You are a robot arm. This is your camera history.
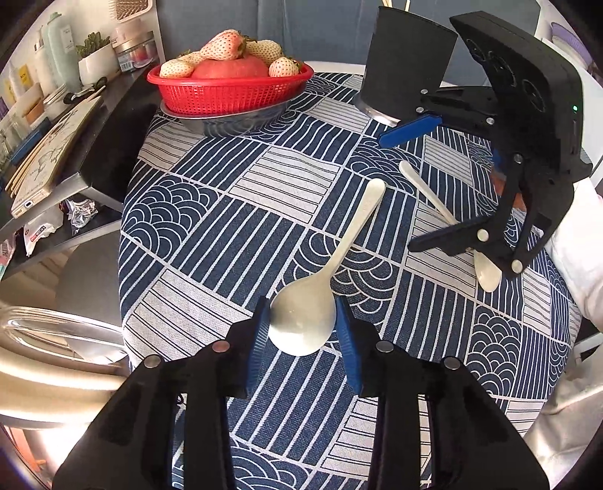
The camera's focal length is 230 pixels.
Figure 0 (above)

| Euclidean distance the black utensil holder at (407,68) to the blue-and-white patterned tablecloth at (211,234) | 0.275 meters |
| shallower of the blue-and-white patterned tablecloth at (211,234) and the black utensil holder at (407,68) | The blue-and-white patterned tablecloth |
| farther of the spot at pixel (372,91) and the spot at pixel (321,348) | The spot at pixel (372,91) |
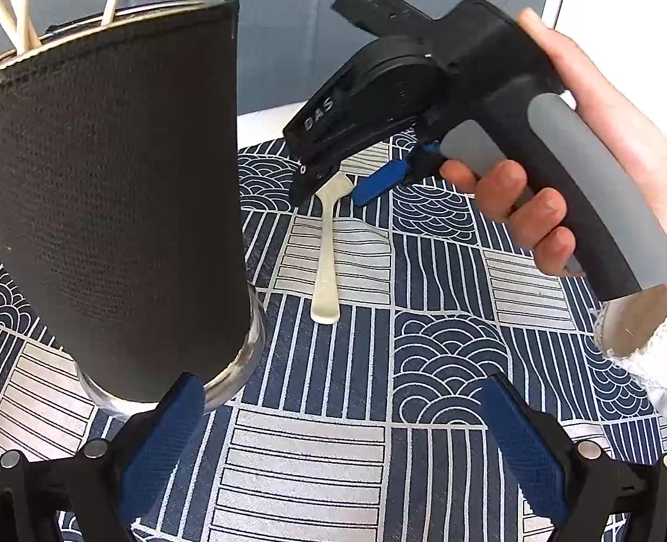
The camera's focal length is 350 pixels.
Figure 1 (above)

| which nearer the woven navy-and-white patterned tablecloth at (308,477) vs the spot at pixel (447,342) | The woven navy-and-white patterned tablecloth at (308,477) |
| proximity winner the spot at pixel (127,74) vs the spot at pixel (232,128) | The spot at pixel (127,74) |
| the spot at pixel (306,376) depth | 0.173 meters |
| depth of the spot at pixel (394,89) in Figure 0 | 0.220 meters |
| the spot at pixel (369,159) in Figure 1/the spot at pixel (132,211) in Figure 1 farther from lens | The spot at pixel (369,159) in Figure 1 |
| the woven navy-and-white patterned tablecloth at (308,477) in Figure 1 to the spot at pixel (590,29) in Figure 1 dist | 0.948 meters |
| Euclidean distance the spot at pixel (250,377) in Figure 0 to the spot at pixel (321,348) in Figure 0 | 0.066 meters |
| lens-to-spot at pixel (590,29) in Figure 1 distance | 0.484 meters |
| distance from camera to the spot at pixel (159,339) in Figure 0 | 0.118 meters |
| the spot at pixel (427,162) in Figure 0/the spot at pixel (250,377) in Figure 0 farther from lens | The spot at pixel (427,162) in Figure 0 |
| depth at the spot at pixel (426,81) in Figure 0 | 0.198 meters |
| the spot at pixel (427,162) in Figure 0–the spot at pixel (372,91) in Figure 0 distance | 0.119 meters |
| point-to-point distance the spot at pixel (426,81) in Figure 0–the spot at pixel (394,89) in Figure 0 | 0.044 meters |
